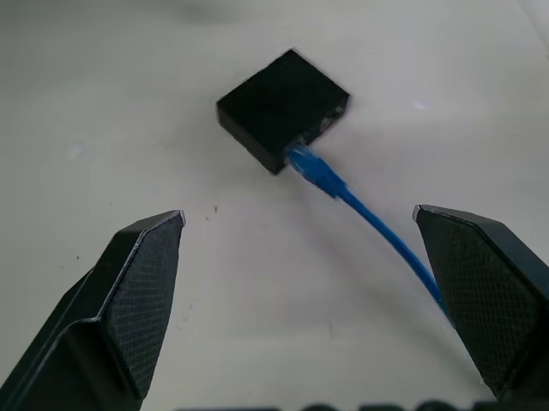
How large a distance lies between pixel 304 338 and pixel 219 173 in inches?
3.52

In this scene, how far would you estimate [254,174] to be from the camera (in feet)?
0.576

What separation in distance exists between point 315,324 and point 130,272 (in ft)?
0.323

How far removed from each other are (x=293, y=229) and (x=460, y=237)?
0.295 feet

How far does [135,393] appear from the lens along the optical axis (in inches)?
2.65

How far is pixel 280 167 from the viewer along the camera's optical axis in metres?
0.174

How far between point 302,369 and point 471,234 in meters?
0.091

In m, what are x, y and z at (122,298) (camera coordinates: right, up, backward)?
(-0.028, -0.018, -0.063)

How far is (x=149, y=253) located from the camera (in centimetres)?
7.6

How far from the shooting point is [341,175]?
17.5 cm

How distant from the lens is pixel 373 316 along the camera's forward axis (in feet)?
0.472

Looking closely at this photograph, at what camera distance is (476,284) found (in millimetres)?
73

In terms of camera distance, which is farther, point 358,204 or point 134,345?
point 358,204

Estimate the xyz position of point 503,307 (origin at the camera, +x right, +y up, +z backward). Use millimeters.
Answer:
(46, -20, -66)

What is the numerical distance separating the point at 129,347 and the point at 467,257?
0.075 metres

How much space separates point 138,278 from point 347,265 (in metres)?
0.106

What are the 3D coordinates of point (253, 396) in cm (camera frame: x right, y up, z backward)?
(-0.6, -7.1, -12.5)

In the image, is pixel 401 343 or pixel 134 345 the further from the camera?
pixel 401 343

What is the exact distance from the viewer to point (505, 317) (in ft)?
0.213

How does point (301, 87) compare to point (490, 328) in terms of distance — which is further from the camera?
point (301, 87)

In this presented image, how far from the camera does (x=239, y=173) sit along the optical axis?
0.575 ft
